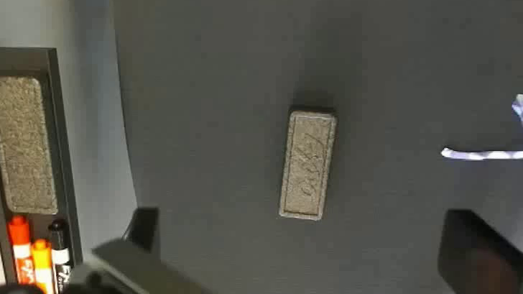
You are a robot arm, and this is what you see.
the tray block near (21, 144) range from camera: 47 centimeters
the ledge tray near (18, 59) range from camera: 46 centimeters
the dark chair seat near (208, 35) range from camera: 57 centimeters
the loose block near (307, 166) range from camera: 59 centimeters
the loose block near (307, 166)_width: 5 centimeters
